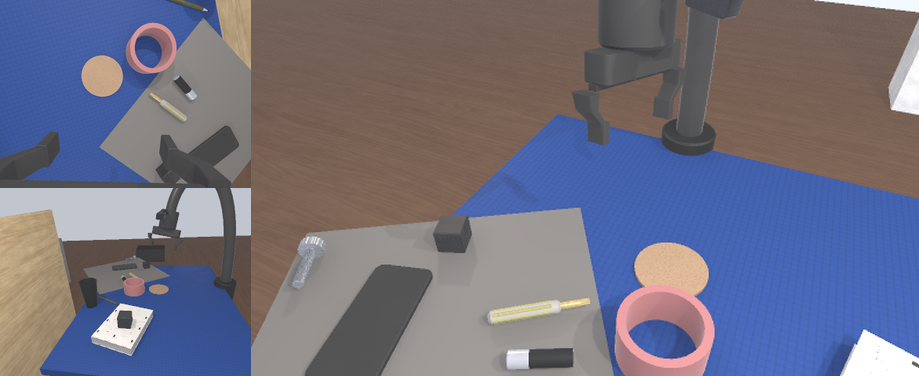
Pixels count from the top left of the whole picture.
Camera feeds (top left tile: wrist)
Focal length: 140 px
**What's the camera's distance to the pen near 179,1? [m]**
0.303 metres, roughly.

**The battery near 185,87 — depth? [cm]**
Somewhere near 31.4 centimetres.

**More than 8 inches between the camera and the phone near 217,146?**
yes

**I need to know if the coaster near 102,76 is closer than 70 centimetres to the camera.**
yes

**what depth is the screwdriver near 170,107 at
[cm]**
The camera is 31.5 centimetres from the screwdriver near 170,107.

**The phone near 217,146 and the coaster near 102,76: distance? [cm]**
roughly 34.1 centimetres

